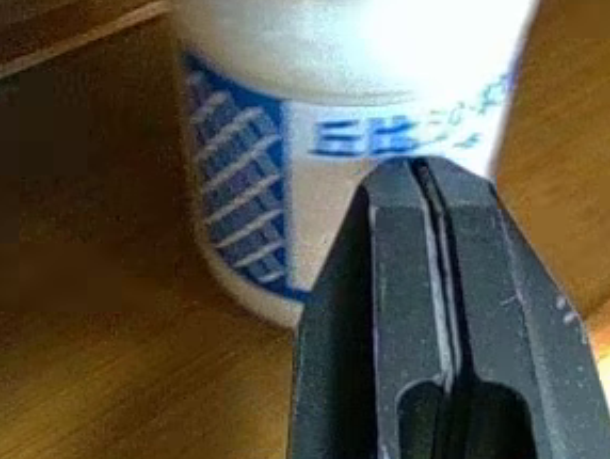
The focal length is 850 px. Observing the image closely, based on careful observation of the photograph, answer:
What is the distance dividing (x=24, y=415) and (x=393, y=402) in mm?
118

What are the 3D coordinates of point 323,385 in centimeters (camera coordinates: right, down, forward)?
(0.2, 1.4, 7.6)

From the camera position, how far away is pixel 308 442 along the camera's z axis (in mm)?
72

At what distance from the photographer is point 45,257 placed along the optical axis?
0.193m

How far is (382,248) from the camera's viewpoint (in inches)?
3.29

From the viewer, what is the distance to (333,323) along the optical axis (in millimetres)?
82

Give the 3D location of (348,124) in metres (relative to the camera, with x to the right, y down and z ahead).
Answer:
(0.007, -0.016, 0.129)

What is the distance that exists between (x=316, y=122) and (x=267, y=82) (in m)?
0.010

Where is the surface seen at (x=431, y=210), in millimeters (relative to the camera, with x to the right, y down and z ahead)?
(14, -2, 91)

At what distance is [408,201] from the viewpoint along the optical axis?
9.0 centimetres

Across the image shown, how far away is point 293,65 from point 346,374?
59 mm

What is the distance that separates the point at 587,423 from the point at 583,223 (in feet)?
0.462

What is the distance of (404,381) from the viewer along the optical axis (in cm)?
7.2

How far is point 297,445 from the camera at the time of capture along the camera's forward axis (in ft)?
0.238

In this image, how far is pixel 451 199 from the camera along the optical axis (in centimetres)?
9.2

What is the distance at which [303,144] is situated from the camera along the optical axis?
0.437ft
